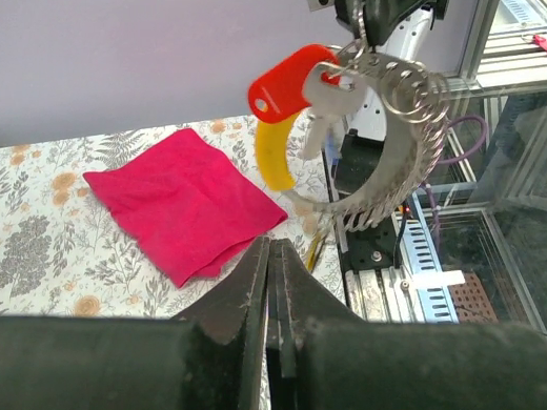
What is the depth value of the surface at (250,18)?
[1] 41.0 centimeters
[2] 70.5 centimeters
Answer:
2
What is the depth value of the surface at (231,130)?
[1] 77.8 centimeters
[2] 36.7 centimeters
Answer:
1
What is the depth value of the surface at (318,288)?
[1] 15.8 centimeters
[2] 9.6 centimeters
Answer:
2
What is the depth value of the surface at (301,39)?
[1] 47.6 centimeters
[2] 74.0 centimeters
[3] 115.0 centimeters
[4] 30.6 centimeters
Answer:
2
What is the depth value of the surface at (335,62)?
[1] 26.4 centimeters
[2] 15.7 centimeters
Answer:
2
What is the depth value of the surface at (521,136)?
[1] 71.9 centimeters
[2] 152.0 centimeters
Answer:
1
